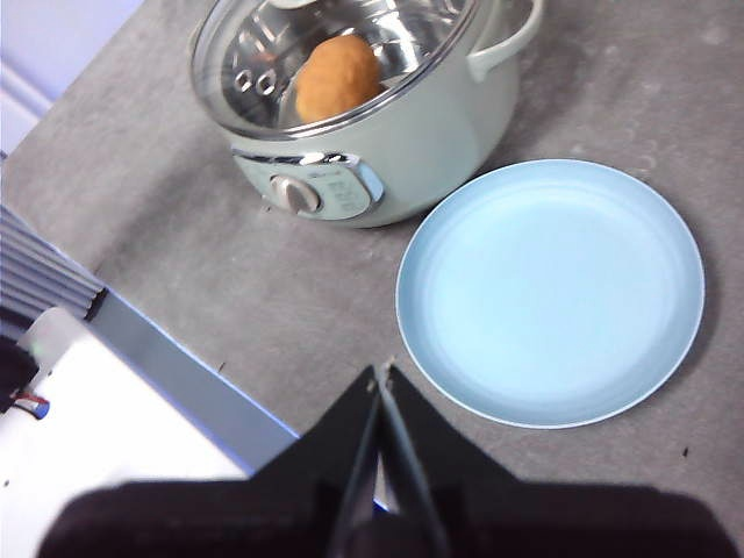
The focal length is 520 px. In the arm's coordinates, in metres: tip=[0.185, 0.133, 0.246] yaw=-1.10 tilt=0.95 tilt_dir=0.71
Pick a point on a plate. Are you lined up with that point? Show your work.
Plate: pixel (550, 292)
Spot straight below the gripper: (498, 505)
Gap right in the image ≈ 0.053 m
Gap up in the image ≈ 0.136 m
Image right, in the arm's axes = (cos(yaw), sin(yaw)) = (cos(-1.10), sin(-1.10)) = (0.454, -0.891)
Image up, in the arm's axes = (-sin(yaw), cos(yaw)) = (0.891, 0.454)
Move = gap right × image right + gap up × image up = 0.053 × (0.454, -0.891) + 0.136 × (0.891, 0.454) = (0.145, 0.015) m
New position = tip + move = (0.185, 0.133) + (0.145, 0.015) = (0.330, 0.148) m
Distance to move = √(0.145² + 0.015²) = 0.146 m
Lined up (within 0.02 m)? 0.146 ≥ 0.02, so no
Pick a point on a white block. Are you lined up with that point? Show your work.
White block: pixel (92, 419)
Spot straight below the gripper: (498, 505)
Gap right in the image ≈ -0.357 m
Gap up in the image ≈ 0.086 m
Image right, in the arm's axes = (cos(yaw), sin(yaw)) = (cos(-1.10), sin(-1.10)) = (0.454, -0.891)
Image up, in the arm's axes = (-sin(yaw), cos(yaw)) = (0.891, 0.454)
Move = gap right × image right + gap up × image up = -0.357 × (0.454, -0.891) + 0.086 × (0.891, 0.454) = (-0.085, 0.357) m
New position = tip + move = (0.185, 0.133) + (-0.085, 0.357) = (0.100, 0.490) m
Distance to move = √((-0.085)² + 0.357²) = 0.367 m
Lined up (within 0.02 m)? 0.367 ≥ 0.02, so no
